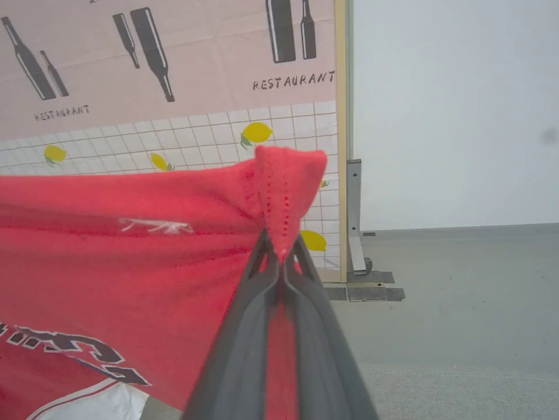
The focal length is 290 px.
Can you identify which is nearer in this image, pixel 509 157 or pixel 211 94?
pixel 211 94

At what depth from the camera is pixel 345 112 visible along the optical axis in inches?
24.61

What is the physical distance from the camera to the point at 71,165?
0.805 m

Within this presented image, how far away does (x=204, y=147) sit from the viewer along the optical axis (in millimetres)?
720

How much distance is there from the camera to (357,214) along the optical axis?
38.27 inches

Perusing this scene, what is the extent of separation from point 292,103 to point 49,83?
0.588 meters

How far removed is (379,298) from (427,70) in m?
0.646

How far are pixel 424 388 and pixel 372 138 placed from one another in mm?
638

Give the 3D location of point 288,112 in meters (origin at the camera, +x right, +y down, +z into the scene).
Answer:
(0.021, -0.217, 0.639)

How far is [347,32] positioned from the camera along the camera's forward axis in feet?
1.804

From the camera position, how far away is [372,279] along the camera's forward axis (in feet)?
3.093

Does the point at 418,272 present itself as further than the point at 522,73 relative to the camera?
Yes

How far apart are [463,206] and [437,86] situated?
16.31 inches

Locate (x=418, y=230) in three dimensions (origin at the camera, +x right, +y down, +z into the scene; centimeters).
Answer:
(49.0, 7.3, 102.1)

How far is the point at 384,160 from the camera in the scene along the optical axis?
87.6cm

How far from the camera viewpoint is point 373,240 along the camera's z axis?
1.082 meters

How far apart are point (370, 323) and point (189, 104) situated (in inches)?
30.04

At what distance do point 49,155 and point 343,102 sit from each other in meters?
0.823

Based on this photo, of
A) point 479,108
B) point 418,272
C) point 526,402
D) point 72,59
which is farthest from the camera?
point 418,272

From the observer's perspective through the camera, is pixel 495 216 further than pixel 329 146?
Yes

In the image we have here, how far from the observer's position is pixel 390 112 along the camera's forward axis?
789 mm

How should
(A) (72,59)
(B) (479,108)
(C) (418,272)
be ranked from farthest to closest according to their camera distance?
(C) (418,272) → (B) (479,108) → (A) (72,59)

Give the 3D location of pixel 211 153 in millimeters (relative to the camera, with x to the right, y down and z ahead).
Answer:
(-172, -144, 726)
